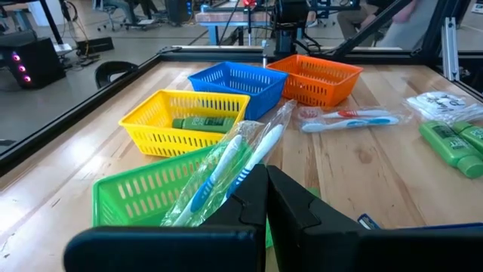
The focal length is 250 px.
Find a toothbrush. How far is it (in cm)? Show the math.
Location: (270, 139)
Opposite edges: (226, 192), (282, 125)
Apparent size = sqrt((282 - 226)^2 + (192 - 125)^2) = 87 px
True size ≈ 8.7 cm
Depth = focal length * true size / apparent size = 250 * 8.7 / 87 = 25.0 cm
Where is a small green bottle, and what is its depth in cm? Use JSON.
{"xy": [460, 155], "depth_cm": 29.0}
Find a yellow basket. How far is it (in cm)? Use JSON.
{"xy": [160, 140], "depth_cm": 31.3}
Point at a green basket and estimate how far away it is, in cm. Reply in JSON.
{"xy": [134, 195], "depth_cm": 23.6}
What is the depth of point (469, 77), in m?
0.605
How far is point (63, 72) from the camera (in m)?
2.807
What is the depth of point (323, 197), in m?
0.269
